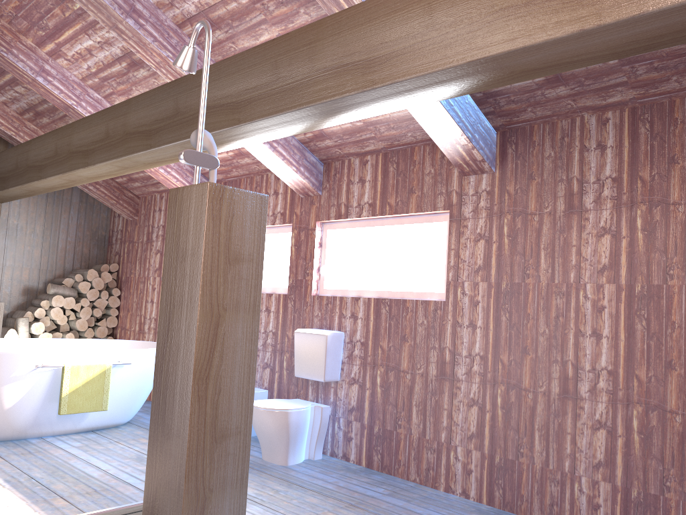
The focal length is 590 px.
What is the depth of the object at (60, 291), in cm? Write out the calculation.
Edge pixels: (46, 287), (77, 293)
True size ≈ 34.8 cm
Apparent size = √((77 − 46)² + (293 − 287)²) = 32 px
Depth = focal length × true size ÷ apparent size = 590 × 34.8 ÷ 32 = 641.6 cm
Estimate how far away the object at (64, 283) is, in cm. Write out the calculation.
Edge pixels: (52, 280), (72, 286)
True size ≈ 23.8 cm
Apparent size = √((72 − 52)² + (286 − 280)²) = 21 px
Depth = focal length × true size ÷ apparent size = 590 × 23.8 ÷ 21 = 668.7 cm
